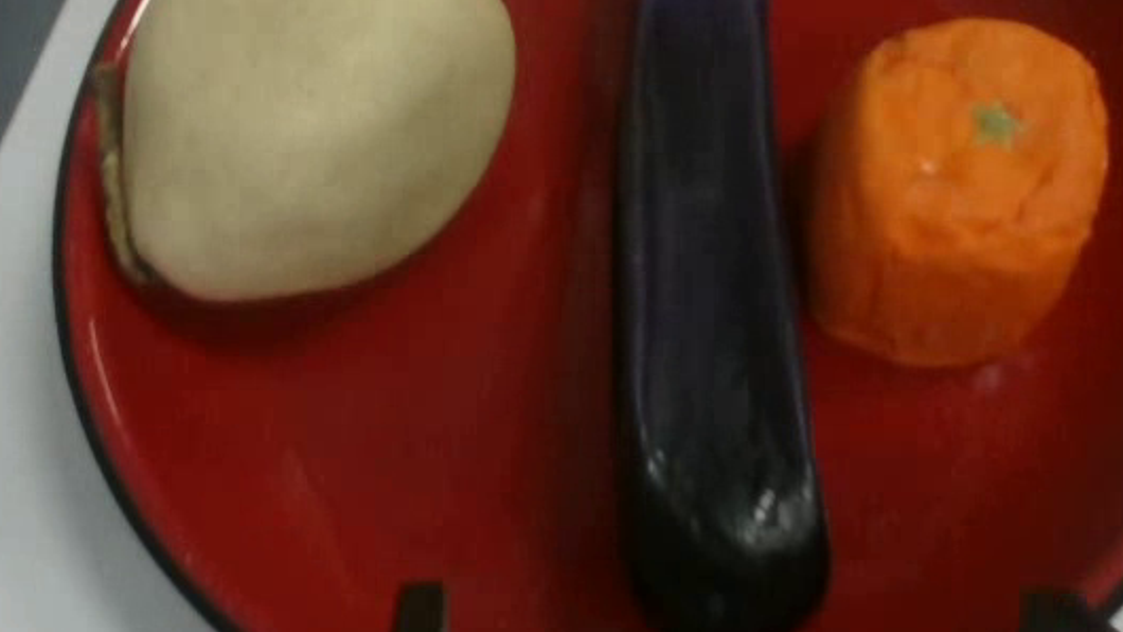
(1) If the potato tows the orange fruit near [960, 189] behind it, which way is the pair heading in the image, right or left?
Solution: left
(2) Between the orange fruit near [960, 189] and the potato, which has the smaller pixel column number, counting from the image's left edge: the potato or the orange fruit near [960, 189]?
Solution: the potato
